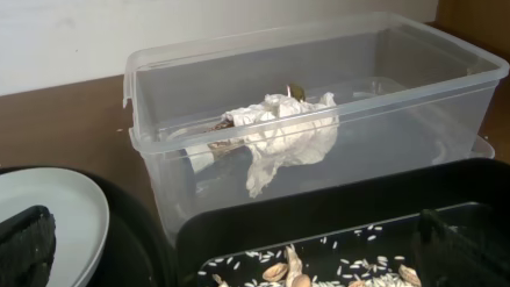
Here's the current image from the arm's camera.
If the hand keeps moving straight where it points, how far until the fingertips are level with the plate at (x=60, y=189)?
A: 15 centimeters
B: 21 centimeters
C: 8 centimeters
D: 11 centimeters
B
Sideways move to line up with the plate at (x=60, y=189), please.
A: 16 centimeters left
B: 16 centimeters right
A
